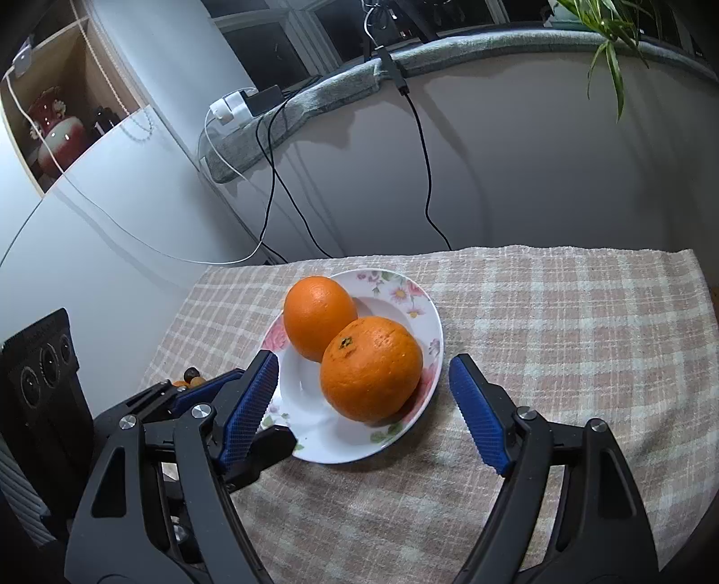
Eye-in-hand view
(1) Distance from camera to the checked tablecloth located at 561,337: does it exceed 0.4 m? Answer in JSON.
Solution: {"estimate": false}
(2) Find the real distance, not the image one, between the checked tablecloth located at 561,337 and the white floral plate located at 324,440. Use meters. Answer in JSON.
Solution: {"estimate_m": 0.202}
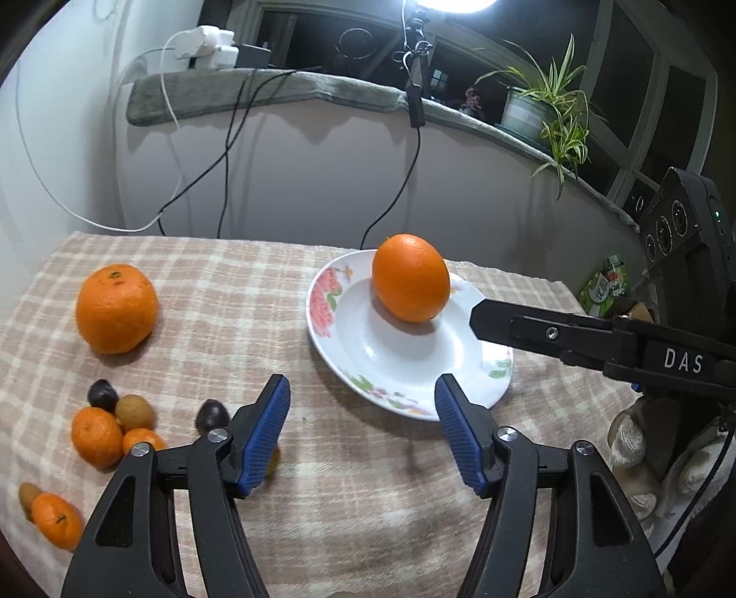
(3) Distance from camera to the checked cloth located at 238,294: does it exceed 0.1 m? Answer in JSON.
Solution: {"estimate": true}
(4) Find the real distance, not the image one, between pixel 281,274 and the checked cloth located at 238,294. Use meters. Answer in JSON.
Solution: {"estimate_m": 0.050}
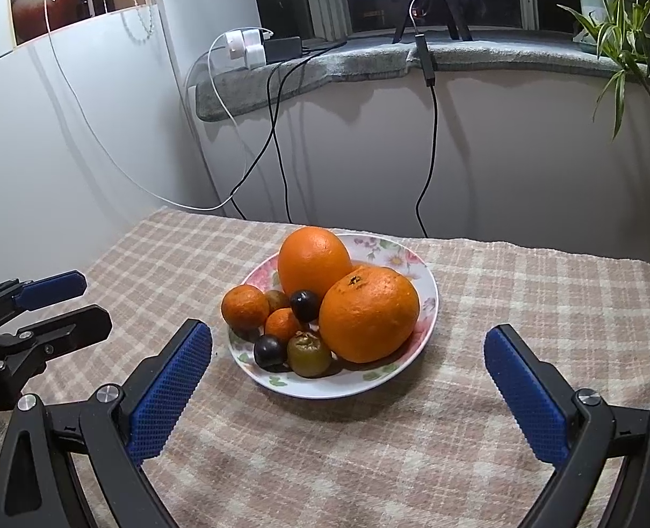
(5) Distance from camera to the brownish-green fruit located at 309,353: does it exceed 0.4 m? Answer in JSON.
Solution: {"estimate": false}
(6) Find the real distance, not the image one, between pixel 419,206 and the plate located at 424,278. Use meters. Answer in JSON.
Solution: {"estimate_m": 0.270}
